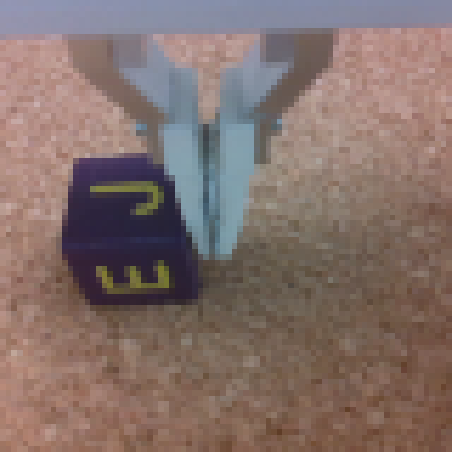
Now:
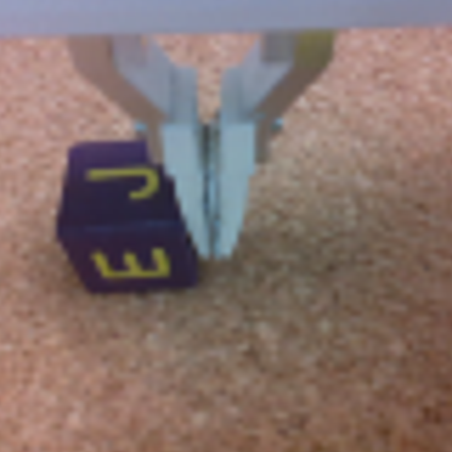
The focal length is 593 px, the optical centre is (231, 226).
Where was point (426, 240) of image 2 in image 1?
[301, 258]
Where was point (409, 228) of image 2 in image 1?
[287, 246]
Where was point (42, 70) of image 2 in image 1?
out of view
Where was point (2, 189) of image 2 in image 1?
out of view
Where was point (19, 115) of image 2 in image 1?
out of view
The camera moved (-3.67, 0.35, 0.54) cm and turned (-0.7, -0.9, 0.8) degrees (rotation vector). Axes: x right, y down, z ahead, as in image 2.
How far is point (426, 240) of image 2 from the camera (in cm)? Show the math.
Match in image 1: (301, 258)
Lens distortion: small
With the camera's turn undone = (301, 258) rotated by (0.7, 0.9, -0.8) degrees = (311, 250)
Parallax in x = 311 - 426 = -115 px
Pixels from centre = 311 - 231 = 80 px
Depth = (focal length · move right - pixels from centre · move ahead) / parallax = (593 · (-3.67) - 80 · 0.54) / (-115) = (-2176.31 - 43.2) / (-115) = -2219.51 / (-115) = 19.3 cm
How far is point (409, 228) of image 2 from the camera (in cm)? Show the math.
Match in image 1: (287, 246)
Lens distortion: small
With the camera's turn undone = (287, 246) rotated by (0.7, 0.9, -0.8) degrees = (297, 238)
Parallax in x = 297 - 409 = -112 px
Pixels from centre = 297 - 231 = 66 px
Depth = (focal length · move right - pixels from centre · move ahead) / parallax = (593 · (-3.67) - 66 · 0.54) / (-112) = (-2176.31 - 35.64) / (-112) = -2211.95 / (-112) = 19.7 cm
